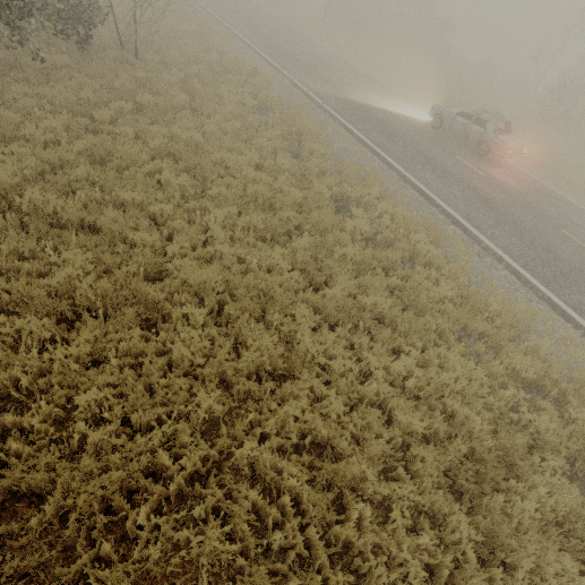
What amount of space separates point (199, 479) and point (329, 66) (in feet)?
76.6

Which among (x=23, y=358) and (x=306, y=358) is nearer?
(x=23, y=358)

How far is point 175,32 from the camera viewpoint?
19.2m

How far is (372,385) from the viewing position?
18.7 ft

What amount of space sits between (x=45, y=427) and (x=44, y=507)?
95 cm

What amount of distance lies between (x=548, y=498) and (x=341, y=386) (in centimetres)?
314

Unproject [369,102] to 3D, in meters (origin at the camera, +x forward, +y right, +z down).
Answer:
(17.86, 3.64, -9.02)

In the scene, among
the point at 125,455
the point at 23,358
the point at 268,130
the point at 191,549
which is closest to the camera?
the point at 191,549

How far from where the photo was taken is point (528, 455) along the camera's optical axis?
544 centimetres

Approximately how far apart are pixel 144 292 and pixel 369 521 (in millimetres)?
4547

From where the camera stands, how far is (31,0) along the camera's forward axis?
31.8 feet

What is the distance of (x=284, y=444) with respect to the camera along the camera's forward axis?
4.74 meters

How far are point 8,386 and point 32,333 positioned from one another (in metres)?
1.00

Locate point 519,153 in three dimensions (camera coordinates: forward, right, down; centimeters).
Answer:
(1544, 929, -565)

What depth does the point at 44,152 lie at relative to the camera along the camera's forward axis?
829 centimetres

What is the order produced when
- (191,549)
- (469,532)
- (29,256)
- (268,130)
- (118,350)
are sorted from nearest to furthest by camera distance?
(191,549)
(469,532)
(118,350)
(29,256)
(268,130)

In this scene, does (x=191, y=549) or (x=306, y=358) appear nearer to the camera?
(x=191, y=549)

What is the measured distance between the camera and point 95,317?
5.71m

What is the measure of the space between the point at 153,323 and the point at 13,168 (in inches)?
182

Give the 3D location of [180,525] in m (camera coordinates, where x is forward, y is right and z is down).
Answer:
(3.96, -1.28, 2.66)

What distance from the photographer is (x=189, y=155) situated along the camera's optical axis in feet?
30.6

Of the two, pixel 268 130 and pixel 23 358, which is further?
pixel 268 130

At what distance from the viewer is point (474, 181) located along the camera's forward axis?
13343mm
